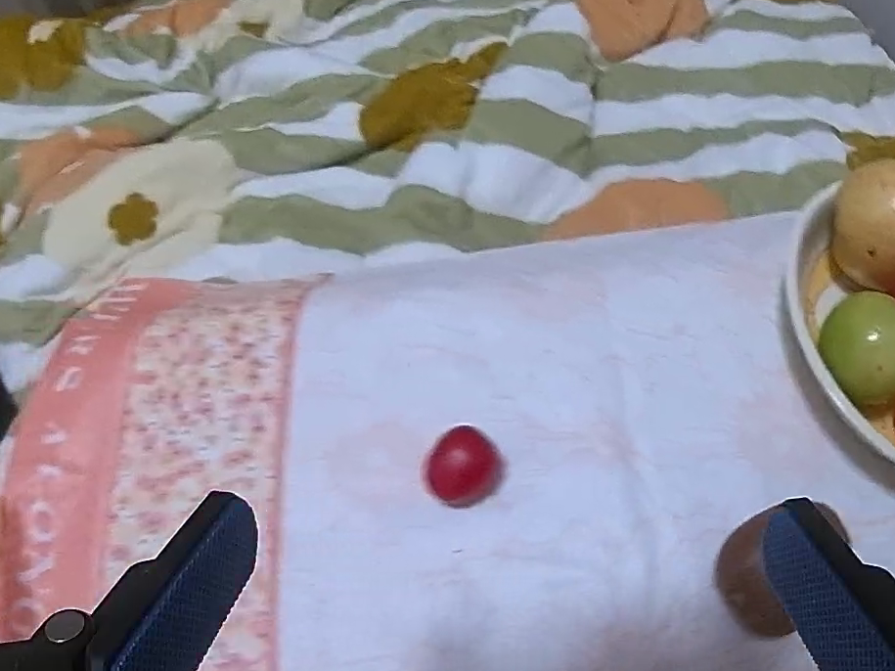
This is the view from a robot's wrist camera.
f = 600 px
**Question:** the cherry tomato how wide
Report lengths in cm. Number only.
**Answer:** 3.5

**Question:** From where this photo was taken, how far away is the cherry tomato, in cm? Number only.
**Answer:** 25.3

